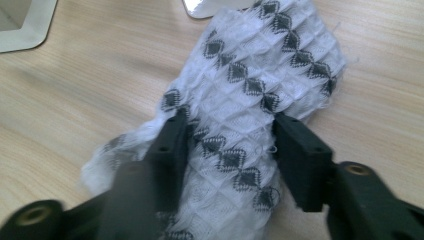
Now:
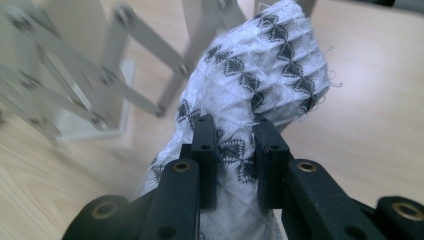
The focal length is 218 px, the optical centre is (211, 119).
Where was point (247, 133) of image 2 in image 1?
moved
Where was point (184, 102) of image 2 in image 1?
moved
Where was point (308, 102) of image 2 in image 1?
moved
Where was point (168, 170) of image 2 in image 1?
on the gripper
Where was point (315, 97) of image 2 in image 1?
moved
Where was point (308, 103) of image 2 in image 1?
moved
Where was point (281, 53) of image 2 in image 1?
moved
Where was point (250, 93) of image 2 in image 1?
moved
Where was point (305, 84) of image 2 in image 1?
moved
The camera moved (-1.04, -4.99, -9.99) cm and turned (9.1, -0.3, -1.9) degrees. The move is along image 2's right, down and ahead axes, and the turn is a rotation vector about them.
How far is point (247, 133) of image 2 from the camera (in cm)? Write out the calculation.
Same point in image 1: it moved, so can't triangulate
Depth by eye ≈ 8.9 cm
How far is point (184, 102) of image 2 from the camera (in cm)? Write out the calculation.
Same point in image 1: it moved, so can't triangulate
Depth by eye ≈ 12.0 cm
